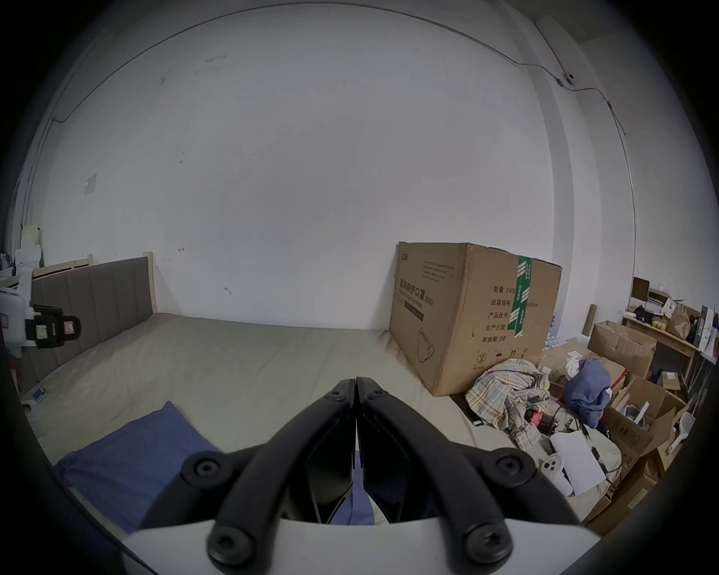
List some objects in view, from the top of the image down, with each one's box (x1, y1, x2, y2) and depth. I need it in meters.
1. large cardboard box: [390, 243, 561, 396], 0.566 m
2. plaid shirt: [465, 359, 550, 450], 0.479 m

